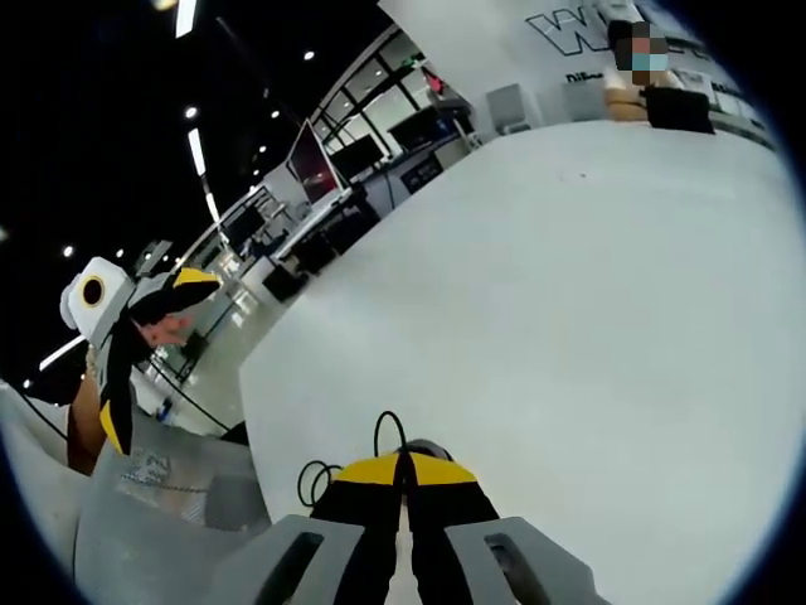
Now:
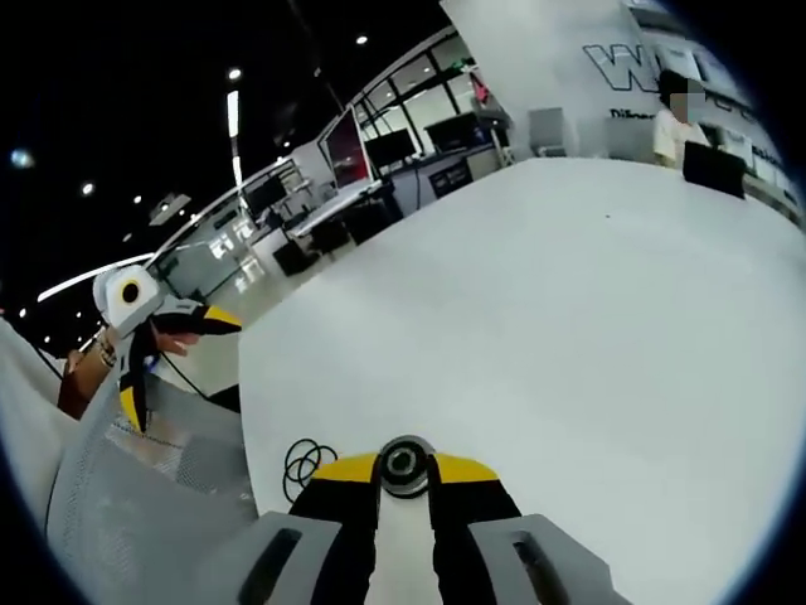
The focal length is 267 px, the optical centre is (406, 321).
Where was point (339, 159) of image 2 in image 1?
[307, 176]
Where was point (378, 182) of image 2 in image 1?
[348, 190]
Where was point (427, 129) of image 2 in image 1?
[390, 131]
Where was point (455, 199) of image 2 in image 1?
[429, 192]
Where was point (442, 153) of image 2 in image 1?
[409, 151]
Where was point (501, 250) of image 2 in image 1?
[482, 230]
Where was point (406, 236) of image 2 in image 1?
[387, 237]
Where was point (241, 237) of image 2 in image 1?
[229, 272]
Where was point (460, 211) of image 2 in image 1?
[435, 202]
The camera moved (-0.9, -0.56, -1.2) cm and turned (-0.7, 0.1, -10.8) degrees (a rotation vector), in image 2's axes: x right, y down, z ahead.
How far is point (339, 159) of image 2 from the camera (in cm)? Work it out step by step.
Same point in image 1: (307, 176)
Lens distortion: too large to triangulate
Depth by eye ~ 72.7 cm
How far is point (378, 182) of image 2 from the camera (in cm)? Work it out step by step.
Same point in image 1: (348, 190)
Lens distortion: too large to triangulate
Depth by eye ~ 62.2 cm
